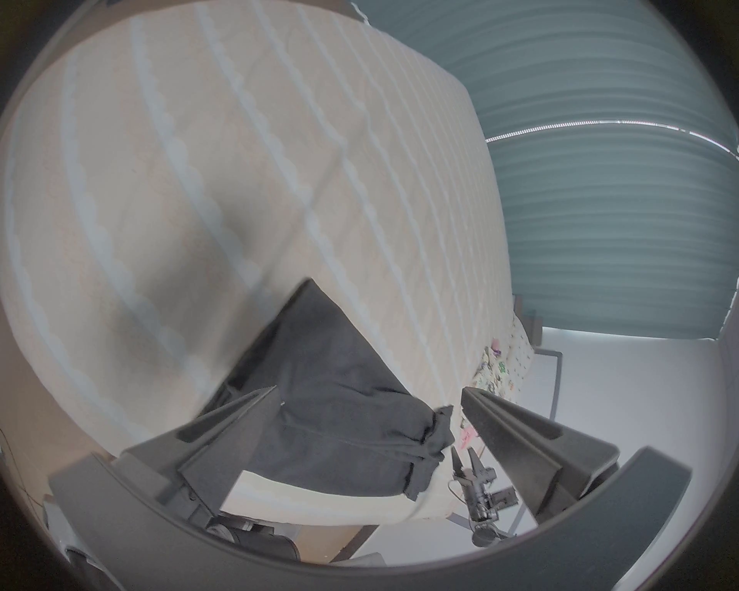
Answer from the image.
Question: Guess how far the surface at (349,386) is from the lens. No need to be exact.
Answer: 21 centimetres.

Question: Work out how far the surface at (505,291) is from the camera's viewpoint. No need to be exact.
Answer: 100 centimetres.

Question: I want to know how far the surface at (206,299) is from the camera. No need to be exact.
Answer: 12 centimetres.

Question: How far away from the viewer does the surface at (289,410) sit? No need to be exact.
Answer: 16 centimetres.

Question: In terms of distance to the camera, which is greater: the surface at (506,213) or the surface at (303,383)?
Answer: The surface at (506,213).

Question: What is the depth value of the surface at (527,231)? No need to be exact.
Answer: 121 centimetres.

